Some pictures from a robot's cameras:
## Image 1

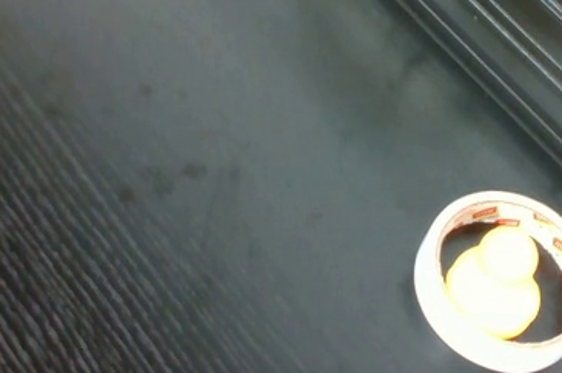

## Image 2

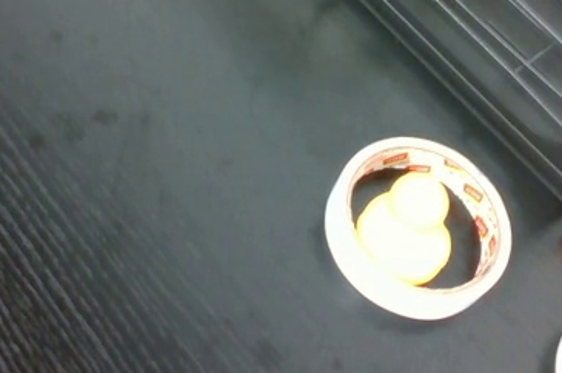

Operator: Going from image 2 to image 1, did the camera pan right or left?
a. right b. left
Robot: b
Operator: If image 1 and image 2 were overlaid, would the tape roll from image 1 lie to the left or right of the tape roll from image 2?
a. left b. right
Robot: b
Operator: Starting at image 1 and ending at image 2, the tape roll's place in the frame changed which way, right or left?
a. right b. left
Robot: b
